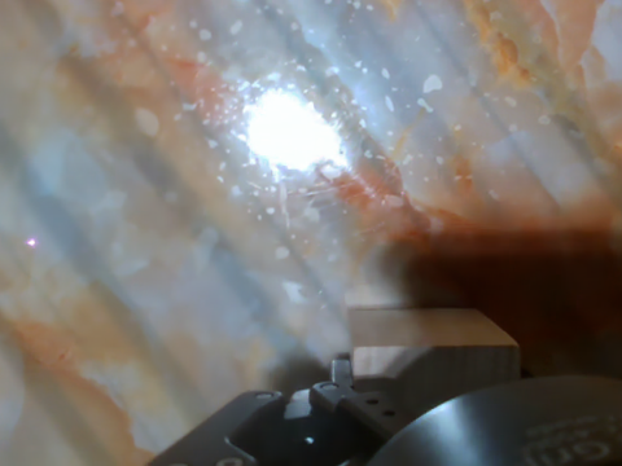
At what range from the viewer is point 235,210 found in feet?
0.742

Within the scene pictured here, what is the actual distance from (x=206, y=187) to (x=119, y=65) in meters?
0.056

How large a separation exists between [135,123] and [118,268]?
0.186ft

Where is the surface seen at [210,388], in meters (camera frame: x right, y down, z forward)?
(-0.040, 0.062, 0.232)

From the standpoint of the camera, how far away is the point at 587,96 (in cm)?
21.5

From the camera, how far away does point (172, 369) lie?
233 mm

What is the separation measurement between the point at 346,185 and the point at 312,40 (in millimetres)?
55

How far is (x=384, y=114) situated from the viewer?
22.0cm

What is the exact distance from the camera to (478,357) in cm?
15.9

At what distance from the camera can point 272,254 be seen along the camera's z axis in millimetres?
227

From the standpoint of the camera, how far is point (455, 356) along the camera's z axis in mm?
159

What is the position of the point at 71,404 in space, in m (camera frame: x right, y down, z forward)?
(-0.095, 0.068, 0.236)

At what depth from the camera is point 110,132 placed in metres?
0.227

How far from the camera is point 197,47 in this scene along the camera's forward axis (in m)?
0.222

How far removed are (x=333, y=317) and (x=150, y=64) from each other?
0.119m

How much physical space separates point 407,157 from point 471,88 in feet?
0.112

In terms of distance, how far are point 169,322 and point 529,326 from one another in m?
0.139

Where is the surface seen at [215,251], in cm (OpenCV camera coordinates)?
(-3.7, 0.7, 22.8)
